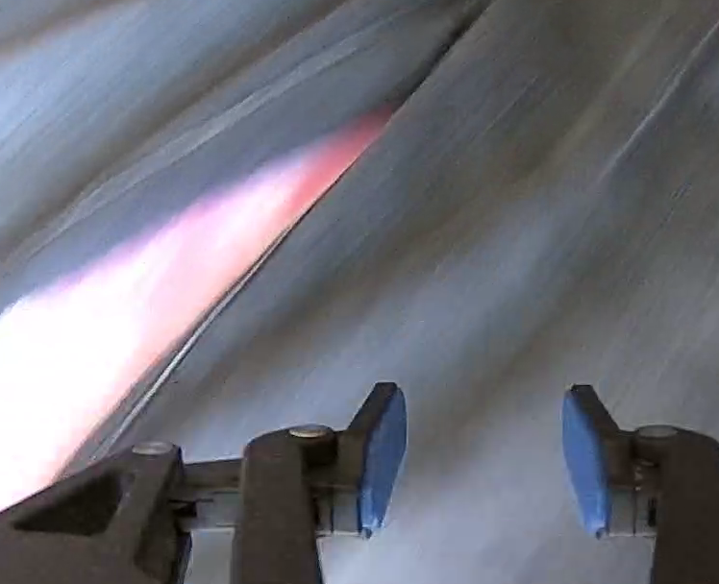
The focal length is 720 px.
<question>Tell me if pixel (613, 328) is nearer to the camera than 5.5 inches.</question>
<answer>no</answer>
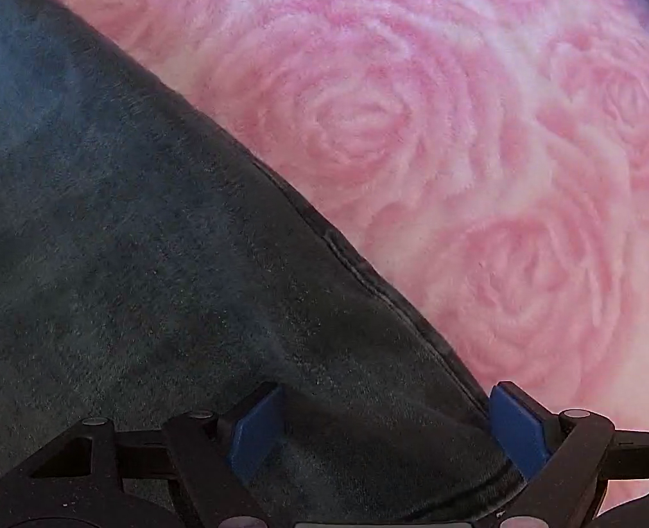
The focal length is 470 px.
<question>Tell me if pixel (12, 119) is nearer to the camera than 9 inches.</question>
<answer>yes</answer>
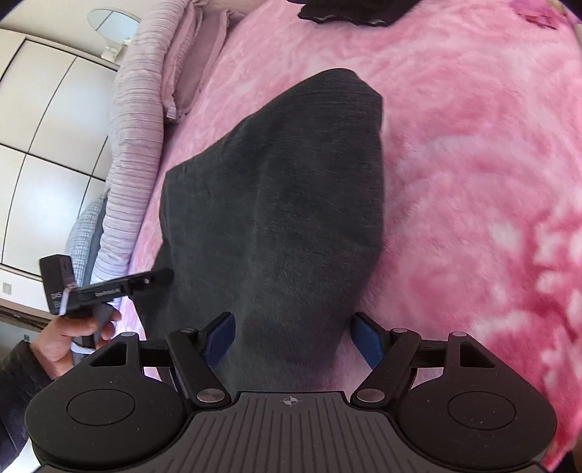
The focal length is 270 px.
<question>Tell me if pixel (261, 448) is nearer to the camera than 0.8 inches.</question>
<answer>no</answer>
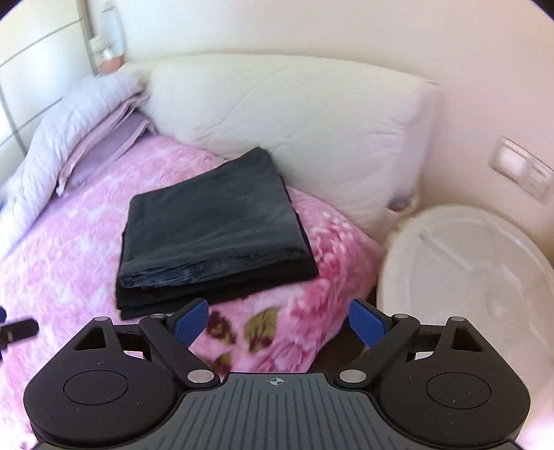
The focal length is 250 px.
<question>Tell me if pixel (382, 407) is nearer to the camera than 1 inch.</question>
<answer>no</answer>
